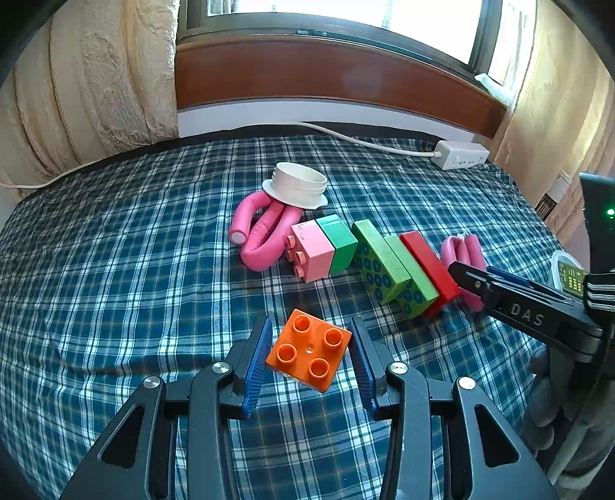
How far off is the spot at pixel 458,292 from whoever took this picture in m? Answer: ~0.142 m
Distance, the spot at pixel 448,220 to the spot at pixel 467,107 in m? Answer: ~0.361 m
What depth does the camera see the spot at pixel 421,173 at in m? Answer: ~0.304 m
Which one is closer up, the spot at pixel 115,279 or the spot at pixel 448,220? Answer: The spot at pixel 115,279
